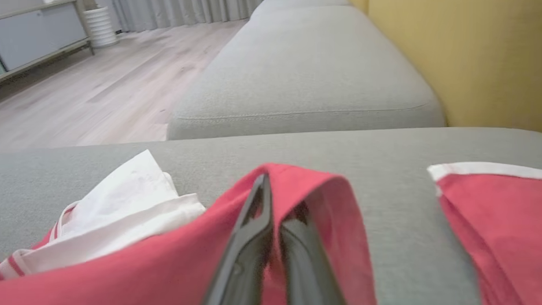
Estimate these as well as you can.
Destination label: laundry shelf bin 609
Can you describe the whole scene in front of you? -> I'm looking across a grey sofa with a yellow back along the right side. My gripper is at a piece of red fabric, with white fabric to the left and more red fabric with a white edge to the right. Beyond the sofa there is a pale wooden floor, a low cabinet and a grey curtain.
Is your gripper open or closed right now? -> It looks closed, pinching the red fabric.
What is the distance between the camera and the yellow backrest located at <508, 33>? -> It's roughly 0.40 m from the lens.
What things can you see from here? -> I can see red and white fabric, a grey and yellow sofa, a wooden floor, a low cabinet, a white ribbed container and a curtain.
What is the depth value of the spot at pixel <241, 52>? -> Estimated at 0.79 m.
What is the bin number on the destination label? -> Bin 609.
